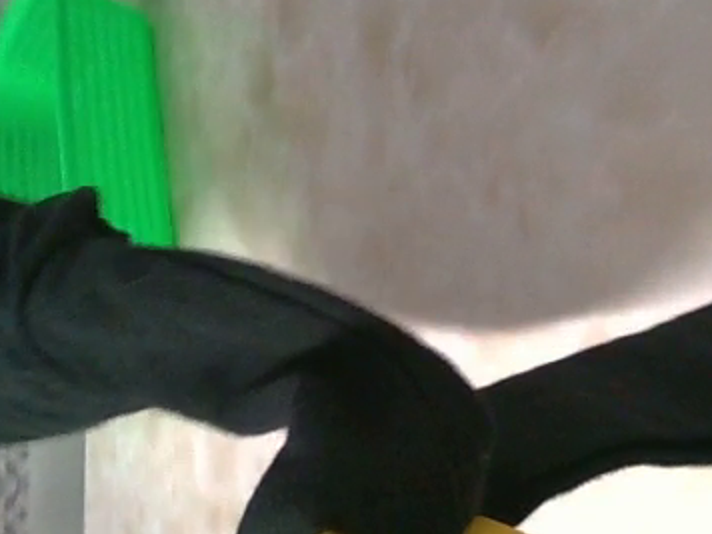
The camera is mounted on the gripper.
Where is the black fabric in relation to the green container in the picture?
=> The black fabric is just below the green container, partly overlapping its lower edge.
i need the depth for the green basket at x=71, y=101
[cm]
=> 62.2
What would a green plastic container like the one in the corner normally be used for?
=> Holding or storing things
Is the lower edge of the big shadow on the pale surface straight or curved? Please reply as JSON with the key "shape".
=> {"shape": "curved"}
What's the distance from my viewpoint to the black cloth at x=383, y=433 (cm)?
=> 8.8
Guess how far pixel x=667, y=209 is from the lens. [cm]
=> 30.9
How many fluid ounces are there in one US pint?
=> 16 US fluid ounces
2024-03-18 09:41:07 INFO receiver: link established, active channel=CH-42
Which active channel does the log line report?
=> CH-42
